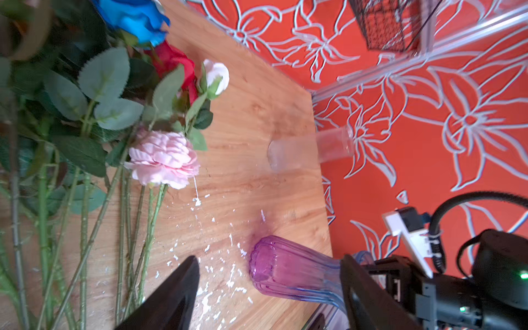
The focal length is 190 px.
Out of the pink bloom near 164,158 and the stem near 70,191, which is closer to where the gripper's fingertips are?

The pink bloom

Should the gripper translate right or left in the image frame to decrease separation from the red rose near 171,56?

Left

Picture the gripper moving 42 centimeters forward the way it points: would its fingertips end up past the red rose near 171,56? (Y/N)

Y

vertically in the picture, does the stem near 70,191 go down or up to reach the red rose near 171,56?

Up

